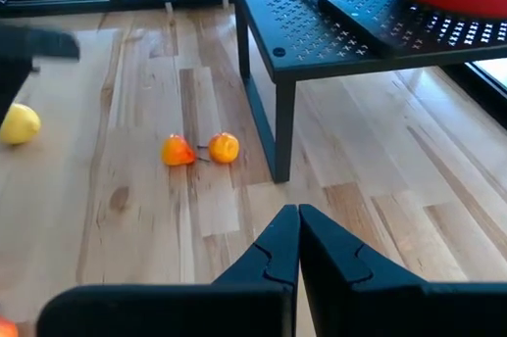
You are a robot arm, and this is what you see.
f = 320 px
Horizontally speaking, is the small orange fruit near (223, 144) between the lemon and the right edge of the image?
Yes
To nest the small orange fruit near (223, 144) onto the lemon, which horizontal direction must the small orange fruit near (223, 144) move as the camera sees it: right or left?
Left
